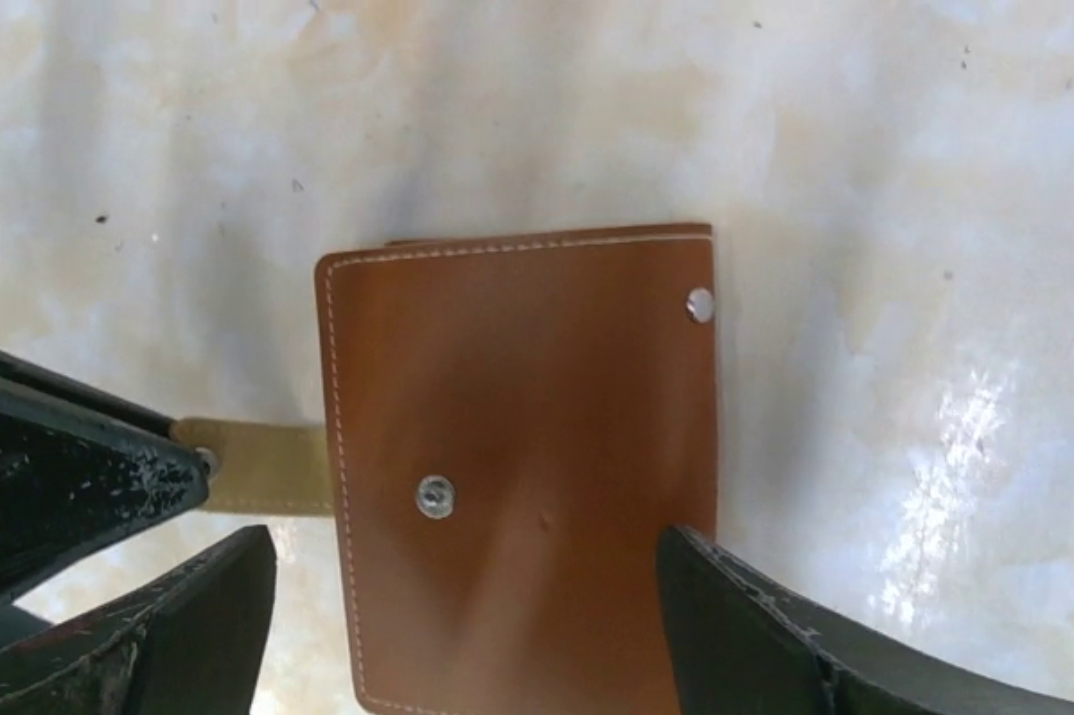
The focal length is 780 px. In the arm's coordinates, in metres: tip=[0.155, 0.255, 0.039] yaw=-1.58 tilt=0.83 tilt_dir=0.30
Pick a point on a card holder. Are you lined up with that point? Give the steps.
Card holder: pixel (534, 467)
Going straight down, the gripper lands at: (486, 530)
Offset right in the image ≈ 0.010 m
Offset up in the image ≈ 0.014 m
Image right, in the arm's axes = (cos(yaw), sin(yaw)) = (cos(-1.58), sin(-1.58)) = (-0.009, -1.000)
Image up, in the arm's axes = (-sin(yaw), cos(yaw)) = (1.000, -0.009)
Move = offset right × image right + offset up × image up = 0.010 × (-0.009, -1.000) + 0.014 × (1.000, -0.009) = (0.014, -0.010) m
Target = tip + move = (0.155, 0.255) + (0.014, -0.010) = (0.169, 0.245) m
Distance to move = √(0.014² + (-0.010)²) = 0.017 m
Lined up (within 0.02 m)? 0.017 < 0.02, so yes
